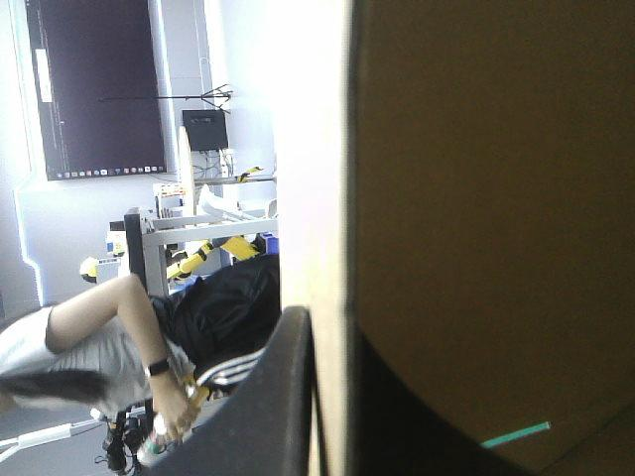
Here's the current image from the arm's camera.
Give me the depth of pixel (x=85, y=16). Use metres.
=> In this image, the depth of pixel (x=85, y=16) is roughly 3.781 metres.
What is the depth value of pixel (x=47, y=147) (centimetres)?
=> The depth of pixel (x=47, y=147) is 373.6 centimetres.
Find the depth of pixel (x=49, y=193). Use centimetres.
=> Pixel (x=49, y=193) is at a depth of 380.5 centimetres.
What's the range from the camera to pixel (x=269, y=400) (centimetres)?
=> Pixel (x=269, y=400) has a depth from the camera of 7.7 centimetres.
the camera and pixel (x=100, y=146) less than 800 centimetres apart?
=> yes
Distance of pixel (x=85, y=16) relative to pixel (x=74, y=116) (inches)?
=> The actual distance between pixel (x=74, y=116) and pixel (x=85, y=16) is close to 30.2 inches.
